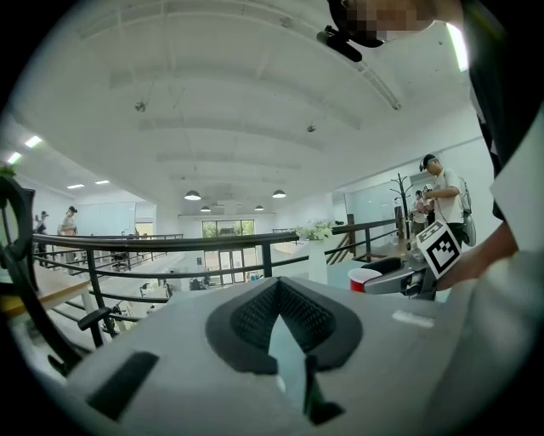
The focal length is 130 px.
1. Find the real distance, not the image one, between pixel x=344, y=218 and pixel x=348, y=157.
2.61m.
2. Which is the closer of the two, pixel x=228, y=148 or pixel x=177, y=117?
Pixel x=177, y=117.
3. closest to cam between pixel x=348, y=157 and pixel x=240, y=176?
Pixel x=348, y=157.
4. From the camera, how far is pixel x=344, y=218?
5.00m.
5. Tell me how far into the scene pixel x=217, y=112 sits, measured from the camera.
2.33m.
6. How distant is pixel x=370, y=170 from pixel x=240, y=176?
4.75m.
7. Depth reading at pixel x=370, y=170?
2.75m.
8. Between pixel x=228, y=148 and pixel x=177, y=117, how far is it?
1.76m.
